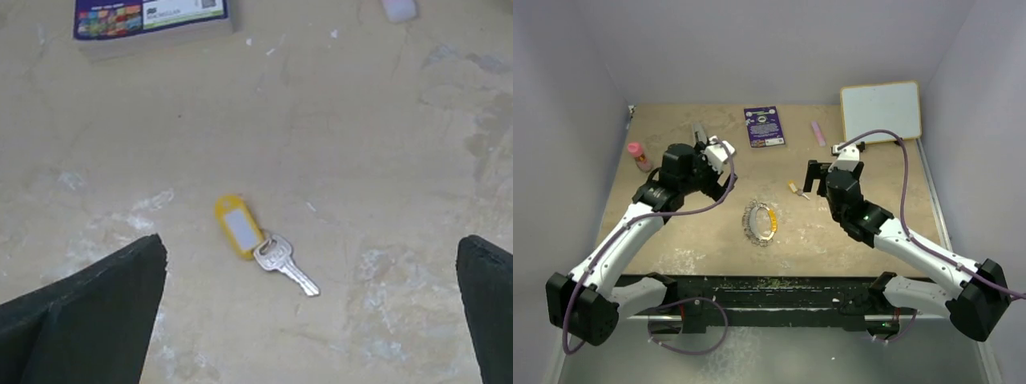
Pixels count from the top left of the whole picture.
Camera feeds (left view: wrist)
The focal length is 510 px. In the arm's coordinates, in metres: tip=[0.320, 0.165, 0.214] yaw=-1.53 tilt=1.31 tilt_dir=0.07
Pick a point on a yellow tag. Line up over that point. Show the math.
Yellow tag: pixel (237, 223)
Going straight down, the gripper lands at: (344, 339)
Offset right in the picture: about -0.072 m
Offset up in the picture: about 0.081 m
Picture right, in the arm's axes = (cos(yaw), sin(yaw)) = (cos(-1.53), sin(-1.53)) = (0.041, -0.999)
Picture up, in the arm's axes = (-sin(yaw), cos(yaw)) = (0.999, 0.041)
Move = offset right * picture right + offset up * picture up = -0.072 * (0.041, -0.999) + 0.081 * (0.999, 0.041) = (0.078, 0.075) m
Goal = tip + move = (0.320, 0.165) + (0.078, 0.075) = (0.398, 0.240) m
Distance to move = sqrt(0.078^2 + 0.075^2) = 0.108 m
Lined up to begin with (within 0.02 m)? 0.108 >= 0.02, so no
